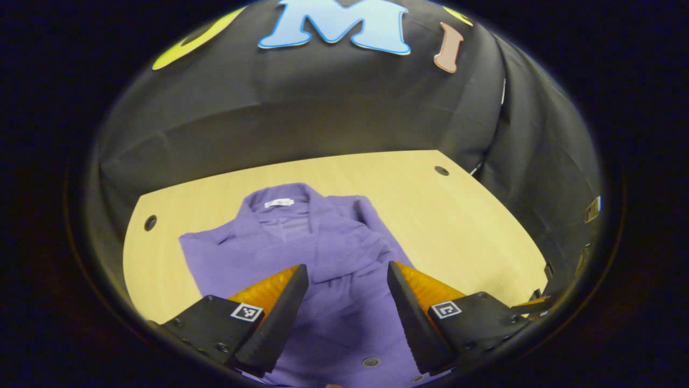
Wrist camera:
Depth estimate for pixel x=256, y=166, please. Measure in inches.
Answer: 17.6 in.
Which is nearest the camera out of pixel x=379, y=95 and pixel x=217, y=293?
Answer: Pixel x=217, y=293.
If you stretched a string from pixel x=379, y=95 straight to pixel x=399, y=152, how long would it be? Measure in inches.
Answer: 9.4 in.
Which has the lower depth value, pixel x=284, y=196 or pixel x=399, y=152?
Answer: Pixel x=284, y=196.
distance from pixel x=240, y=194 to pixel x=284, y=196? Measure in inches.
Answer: 4.3 in.
